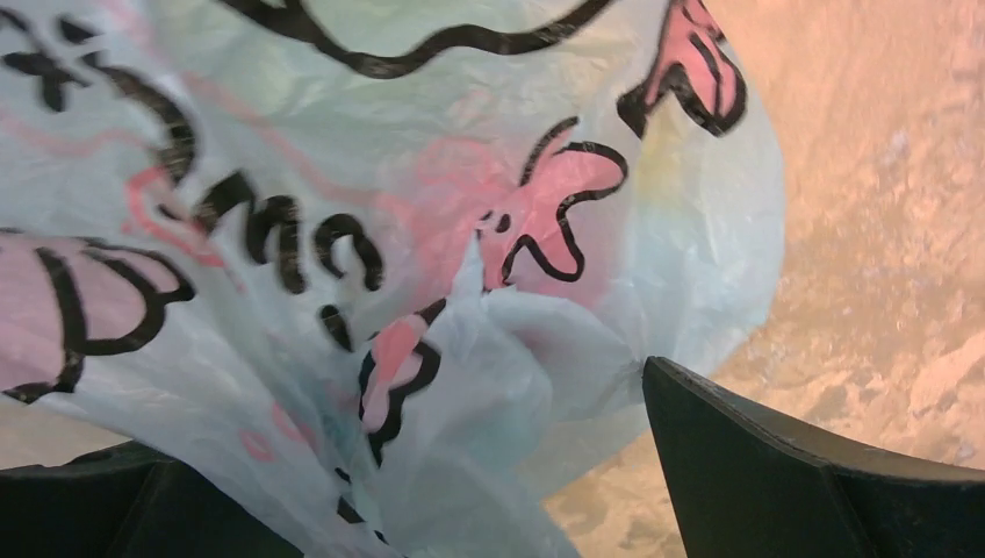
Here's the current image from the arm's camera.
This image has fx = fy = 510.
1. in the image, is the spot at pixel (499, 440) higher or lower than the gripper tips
lower
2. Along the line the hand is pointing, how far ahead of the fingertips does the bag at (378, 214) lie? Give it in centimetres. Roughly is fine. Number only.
6
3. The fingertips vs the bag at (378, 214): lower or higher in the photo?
lower
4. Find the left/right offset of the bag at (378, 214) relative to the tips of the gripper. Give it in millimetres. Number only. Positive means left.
+43
